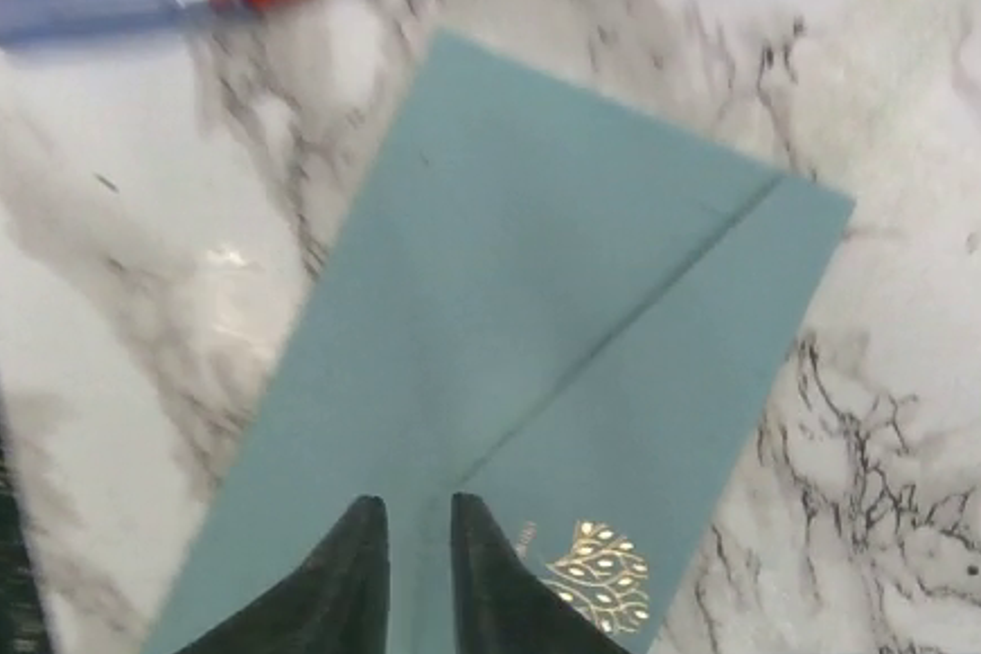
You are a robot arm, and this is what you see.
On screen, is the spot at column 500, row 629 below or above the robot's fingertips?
below
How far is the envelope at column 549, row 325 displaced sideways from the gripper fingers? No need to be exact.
right 29 millimeters
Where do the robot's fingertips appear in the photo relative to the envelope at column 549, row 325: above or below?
below
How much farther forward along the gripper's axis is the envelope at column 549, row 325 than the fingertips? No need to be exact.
71 millimeters
